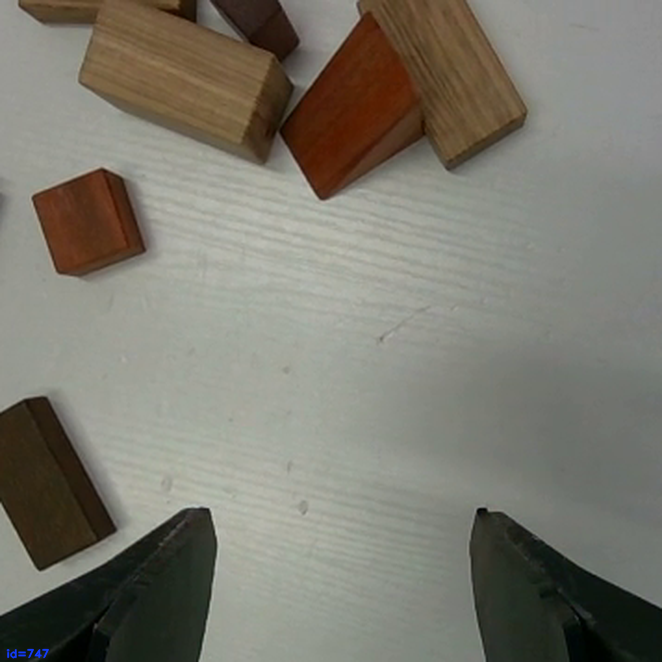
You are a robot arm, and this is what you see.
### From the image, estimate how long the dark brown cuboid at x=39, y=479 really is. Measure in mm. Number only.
58

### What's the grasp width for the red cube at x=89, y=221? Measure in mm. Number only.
33

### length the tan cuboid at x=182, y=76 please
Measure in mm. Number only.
65

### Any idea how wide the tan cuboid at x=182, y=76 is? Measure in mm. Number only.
32

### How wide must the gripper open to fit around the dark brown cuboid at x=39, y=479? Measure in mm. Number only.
34

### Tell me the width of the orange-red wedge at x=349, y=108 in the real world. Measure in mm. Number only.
33

